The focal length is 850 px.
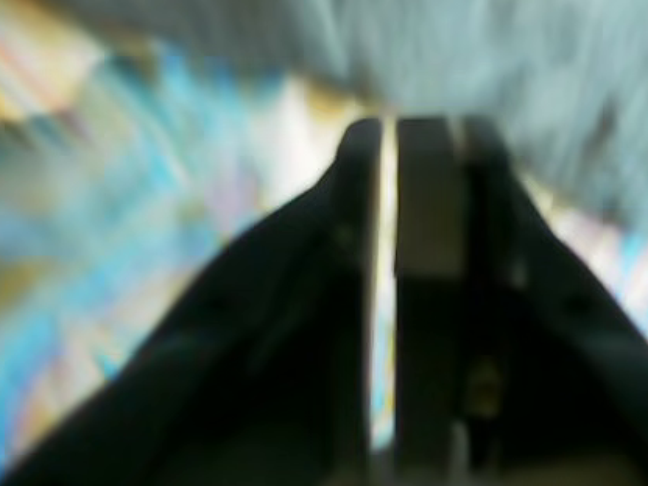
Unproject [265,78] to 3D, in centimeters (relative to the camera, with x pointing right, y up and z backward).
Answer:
(-0.9, 2.7, -14.1)

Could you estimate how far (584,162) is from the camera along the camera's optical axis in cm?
19.2

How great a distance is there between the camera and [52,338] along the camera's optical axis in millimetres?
145

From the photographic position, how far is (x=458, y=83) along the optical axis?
6.37 inches

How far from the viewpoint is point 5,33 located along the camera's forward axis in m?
0.118

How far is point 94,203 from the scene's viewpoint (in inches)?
5.39

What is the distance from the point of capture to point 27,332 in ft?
0.466

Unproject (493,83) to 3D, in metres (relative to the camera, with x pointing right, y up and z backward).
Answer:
(0.034, 0.032, -0.167)

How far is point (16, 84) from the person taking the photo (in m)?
0.122

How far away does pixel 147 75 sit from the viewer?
131mm

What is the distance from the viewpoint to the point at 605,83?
7.21 inches
